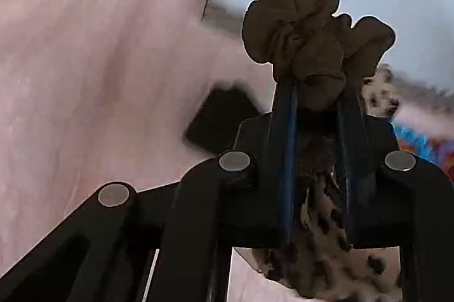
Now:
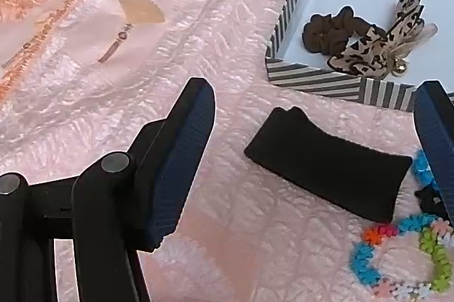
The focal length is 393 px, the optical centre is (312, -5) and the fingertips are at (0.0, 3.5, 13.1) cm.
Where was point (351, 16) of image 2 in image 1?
out of view
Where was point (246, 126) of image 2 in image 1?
[179, 100]
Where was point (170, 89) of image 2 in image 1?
[81, 36]
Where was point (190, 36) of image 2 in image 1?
out of view
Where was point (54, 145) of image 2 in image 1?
out of view
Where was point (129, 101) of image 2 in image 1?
[36, 56]
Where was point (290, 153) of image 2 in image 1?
[233, 137]
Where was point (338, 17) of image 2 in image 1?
out of view
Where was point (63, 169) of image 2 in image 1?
out of view
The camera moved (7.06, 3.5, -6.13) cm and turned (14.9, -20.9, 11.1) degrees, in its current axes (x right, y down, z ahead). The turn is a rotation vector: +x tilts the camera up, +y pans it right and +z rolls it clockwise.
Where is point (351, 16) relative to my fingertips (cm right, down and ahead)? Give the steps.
Match in image 1: out of view, so can't triangulate
Estimated depth ≈ 35.1 cm
Right of the camera = (x − centre x) × depth / focal length = (351 − 312) × 35.1 / 393 = 3.5 cm
Down from the camera = (y − centre y) × depth / focal length = (16 − (-5)) × 35.1 / 393 = 1.9 cm
From the fingertips = (right, down, depth) − fingertips = (3.5, 1.9, 35.1) − (0.0, 3.5, 13.1) = (3.5, -1.6, 22.0) cm
If I closed now, would that point be between the fingertips? no
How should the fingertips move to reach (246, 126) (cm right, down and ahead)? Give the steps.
Match in image 1: (179, 100)
Lens distortion: large, but it mostly cancels out here
Corrected for the turn = (179, 100) rotated by (-14.9, 20.9, -11.1) degrees = (355, 225)
Shift in x = 355 − 246 = 109 px
Pixels from centre = 355 − 312 = 43 px
Depth = (focal length × move right − pixels from centre × move ahead) / shift = (393 × 7.06 − 43 × (-6.13)) / 109 = (2774.58 − (-263.59)) / 109 = 3038.17 / 109 = 27.9 cm
Right of the camera ≈ -4.9 cm
Down from the camera ≈ 9.8 cm
From the fingertips = (right, down, depth) − fingertips = (-4.9, 9.8, 27.9) − (0.0, 3.5, 13.1) = (-4.9, 6.3, 14.8) cm
If I closed now, would that point be between the fingertips? no
